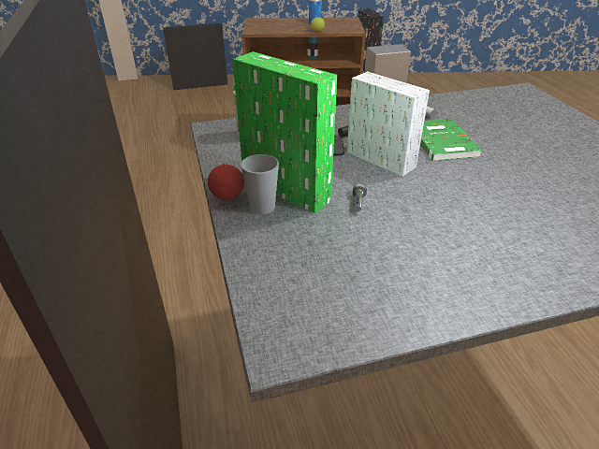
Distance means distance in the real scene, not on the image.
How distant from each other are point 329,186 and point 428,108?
0.514 meters

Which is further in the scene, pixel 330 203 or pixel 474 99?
pixel 474 99

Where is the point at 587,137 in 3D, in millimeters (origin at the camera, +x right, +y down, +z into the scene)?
(751, -228, 1230)

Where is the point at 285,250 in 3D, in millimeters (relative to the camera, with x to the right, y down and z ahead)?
(-25, 48, 874)

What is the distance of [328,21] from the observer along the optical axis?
8.278ft

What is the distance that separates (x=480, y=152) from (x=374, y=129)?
28.0 centimetres

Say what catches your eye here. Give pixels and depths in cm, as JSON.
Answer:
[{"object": "bolt", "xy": [358, 195], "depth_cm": 97.5}, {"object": "box", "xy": [288, 123], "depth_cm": 88.9}, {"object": "cup", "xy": [260, 181], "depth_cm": 90.5}]

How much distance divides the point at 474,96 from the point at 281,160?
798 millimetres

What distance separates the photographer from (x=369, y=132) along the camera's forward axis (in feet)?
3.566

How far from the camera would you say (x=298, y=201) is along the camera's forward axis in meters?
0.981

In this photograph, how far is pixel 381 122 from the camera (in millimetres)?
1049

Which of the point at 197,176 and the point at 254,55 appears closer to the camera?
the point at 254,55

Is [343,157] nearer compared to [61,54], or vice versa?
[61,54]

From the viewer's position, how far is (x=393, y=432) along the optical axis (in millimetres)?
1533

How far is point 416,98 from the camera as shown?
97.0 cm

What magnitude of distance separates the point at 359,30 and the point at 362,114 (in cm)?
150.3

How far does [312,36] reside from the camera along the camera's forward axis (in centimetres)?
234.4

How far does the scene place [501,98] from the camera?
143.1cm
